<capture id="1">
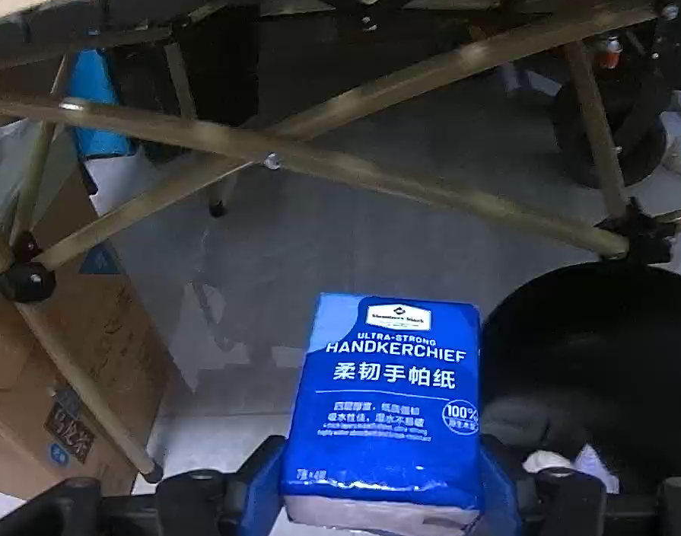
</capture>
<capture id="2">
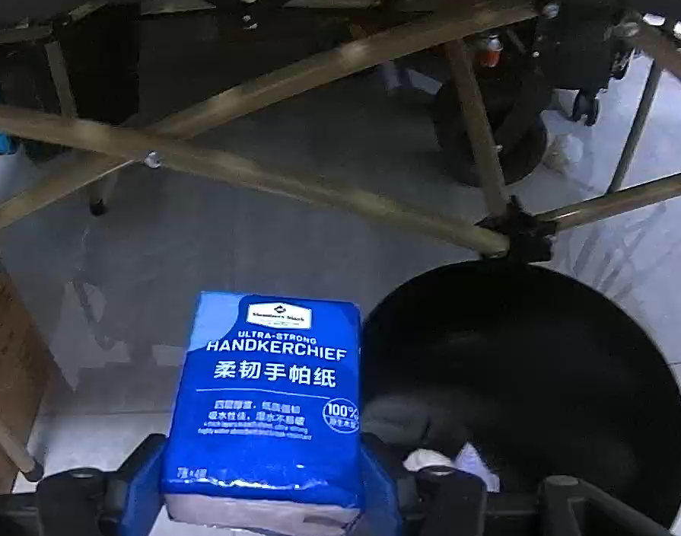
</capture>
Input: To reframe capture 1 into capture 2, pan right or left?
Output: Right
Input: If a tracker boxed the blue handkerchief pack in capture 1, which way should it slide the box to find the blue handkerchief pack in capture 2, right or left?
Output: Left
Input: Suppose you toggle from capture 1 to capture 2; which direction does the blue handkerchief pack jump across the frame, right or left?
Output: Left
